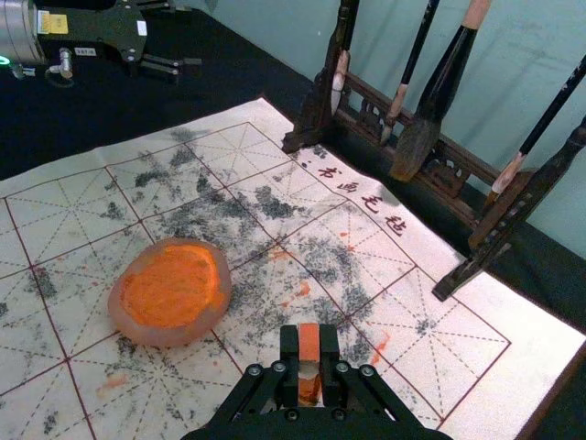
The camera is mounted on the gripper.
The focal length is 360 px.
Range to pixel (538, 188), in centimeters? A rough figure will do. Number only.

27

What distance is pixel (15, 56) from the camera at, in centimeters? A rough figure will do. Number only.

33

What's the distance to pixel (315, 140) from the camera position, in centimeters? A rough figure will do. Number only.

48

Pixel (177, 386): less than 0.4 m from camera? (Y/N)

Y

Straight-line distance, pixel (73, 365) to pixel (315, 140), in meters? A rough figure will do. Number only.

0.36

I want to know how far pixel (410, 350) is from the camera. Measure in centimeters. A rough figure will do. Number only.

29

